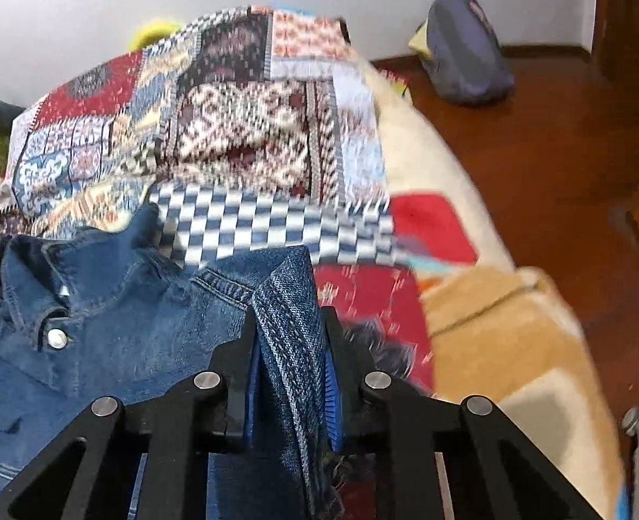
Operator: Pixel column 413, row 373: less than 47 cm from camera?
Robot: Yes
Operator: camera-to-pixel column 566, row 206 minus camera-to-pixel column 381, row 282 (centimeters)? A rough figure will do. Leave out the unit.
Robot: 54
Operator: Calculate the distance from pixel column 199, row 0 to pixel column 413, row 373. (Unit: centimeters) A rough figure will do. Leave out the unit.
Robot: 139
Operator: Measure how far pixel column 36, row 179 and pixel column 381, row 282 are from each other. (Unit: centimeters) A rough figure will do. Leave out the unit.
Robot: 61
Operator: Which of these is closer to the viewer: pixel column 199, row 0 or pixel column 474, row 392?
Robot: pixel column 474, row 392
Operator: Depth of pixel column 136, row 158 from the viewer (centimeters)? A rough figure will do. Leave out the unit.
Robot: 39
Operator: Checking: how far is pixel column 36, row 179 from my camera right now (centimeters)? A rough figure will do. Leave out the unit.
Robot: 43
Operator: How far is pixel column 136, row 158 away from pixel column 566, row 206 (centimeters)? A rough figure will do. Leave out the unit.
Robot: 107
